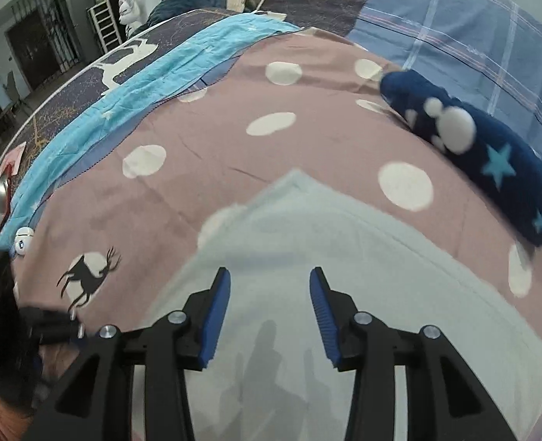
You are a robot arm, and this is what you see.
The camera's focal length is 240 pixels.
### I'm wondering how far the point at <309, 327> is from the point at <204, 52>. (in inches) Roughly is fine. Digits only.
22

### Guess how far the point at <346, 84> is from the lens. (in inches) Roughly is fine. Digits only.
16

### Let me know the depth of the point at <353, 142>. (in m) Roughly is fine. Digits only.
0.27

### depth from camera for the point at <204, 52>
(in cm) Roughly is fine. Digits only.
42

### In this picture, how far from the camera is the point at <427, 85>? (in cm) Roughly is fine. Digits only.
25

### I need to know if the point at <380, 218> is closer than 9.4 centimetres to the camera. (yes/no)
no

